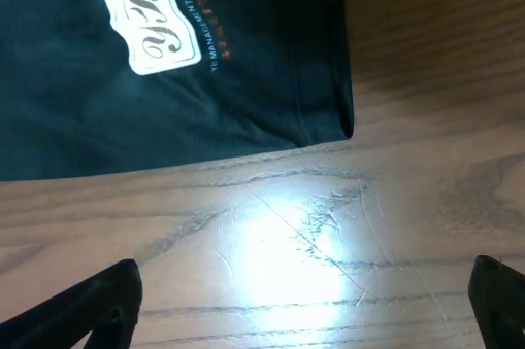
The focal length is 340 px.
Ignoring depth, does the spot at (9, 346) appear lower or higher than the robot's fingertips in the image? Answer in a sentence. The spot at (9, 346) is lower in the image.
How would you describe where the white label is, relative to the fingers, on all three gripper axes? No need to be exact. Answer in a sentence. The end effector reaches the white label with its fingertips after moving 75 millimetres left, 65 millimetres up and 107 millimetres forward.
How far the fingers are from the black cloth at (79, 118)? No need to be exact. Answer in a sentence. The separation between the fingertips and the black cloth measures 160 millimetres.
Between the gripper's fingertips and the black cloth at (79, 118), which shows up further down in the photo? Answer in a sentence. In the photo, the gripper's fingertips appear further down.
